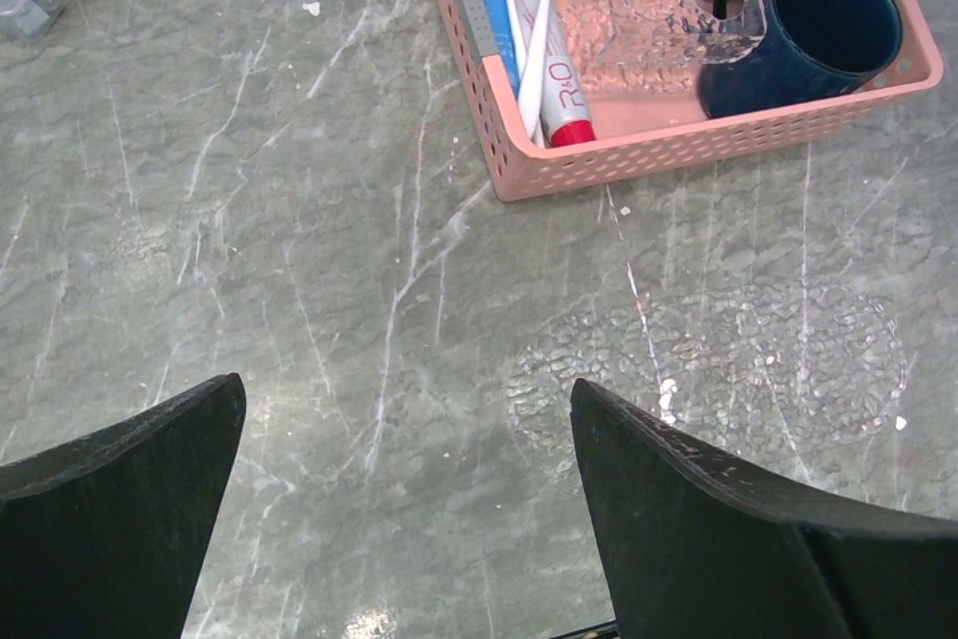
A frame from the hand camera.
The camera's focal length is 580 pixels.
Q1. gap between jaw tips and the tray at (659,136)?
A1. 0.247 metres

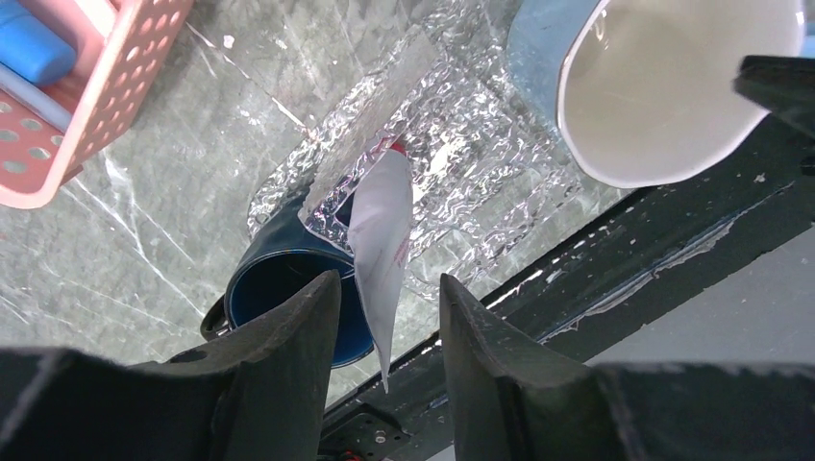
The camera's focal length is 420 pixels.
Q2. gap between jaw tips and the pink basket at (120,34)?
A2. 0.141 metres

